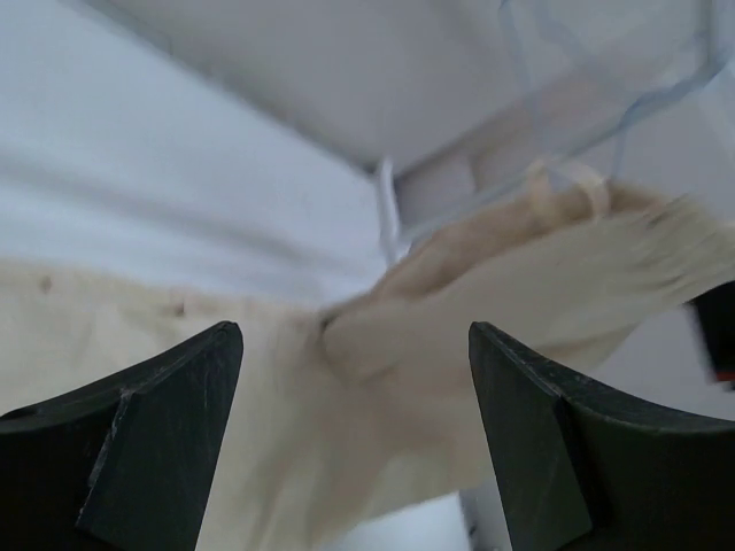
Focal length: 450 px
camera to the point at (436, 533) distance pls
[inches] ~24.4 in
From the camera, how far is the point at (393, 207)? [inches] ~32.5 in
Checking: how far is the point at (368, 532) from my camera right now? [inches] ~20.2 in
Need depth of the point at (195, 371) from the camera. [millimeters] ~110 mm
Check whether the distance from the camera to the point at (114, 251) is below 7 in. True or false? False
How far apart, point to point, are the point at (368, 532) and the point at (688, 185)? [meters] ~0.713 m
